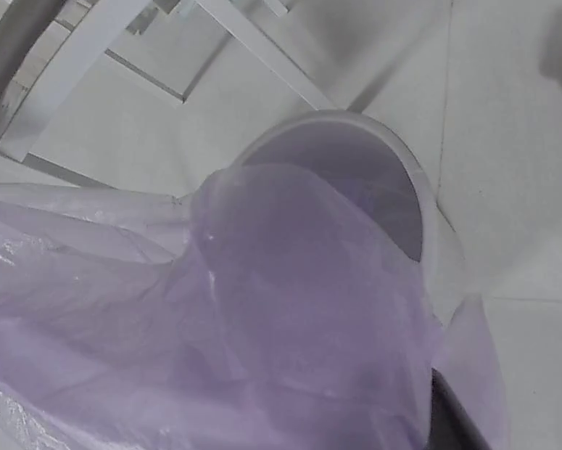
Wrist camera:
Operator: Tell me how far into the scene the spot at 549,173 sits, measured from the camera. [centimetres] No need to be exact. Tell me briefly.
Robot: About 39 cm.
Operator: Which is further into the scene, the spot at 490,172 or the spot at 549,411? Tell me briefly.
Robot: It would be the spot at 490,172.
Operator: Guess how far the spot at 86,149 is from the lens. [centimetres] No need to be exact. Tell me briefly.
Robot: That's 122 cm.
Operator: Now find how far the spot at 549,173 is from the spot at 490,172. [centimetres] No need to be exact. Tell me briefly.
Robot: The distance is about 8 cm.
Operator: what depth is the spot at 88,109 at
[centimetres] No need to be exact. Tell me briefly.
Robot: Around 132 cm.
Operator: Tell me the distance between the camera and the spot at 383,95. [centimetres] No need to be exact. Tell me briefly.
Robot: Its depth is about 57 cm.
